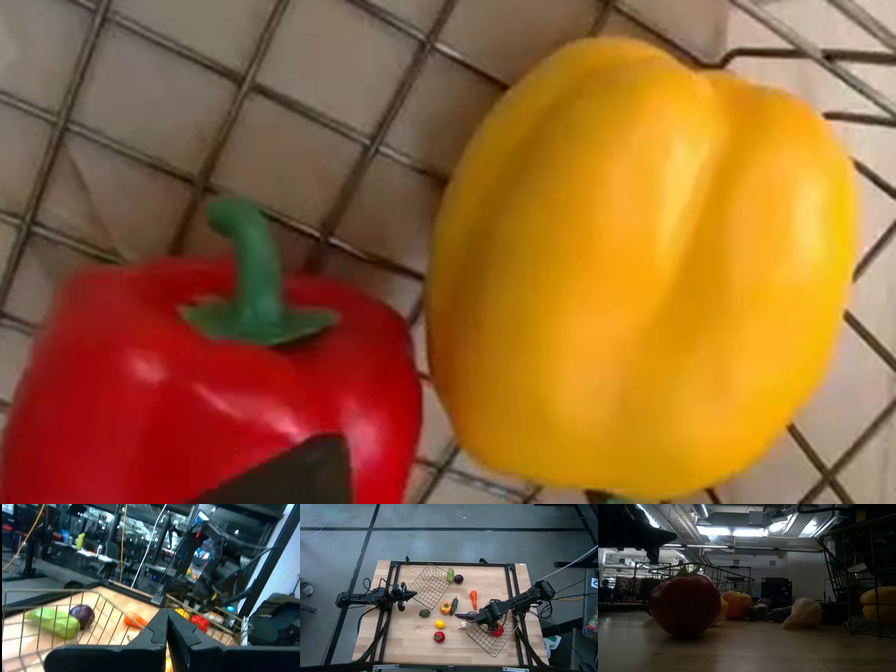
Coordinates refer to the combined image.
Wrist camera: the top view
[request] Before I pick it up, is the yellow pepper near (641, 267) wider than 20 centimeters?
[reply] no
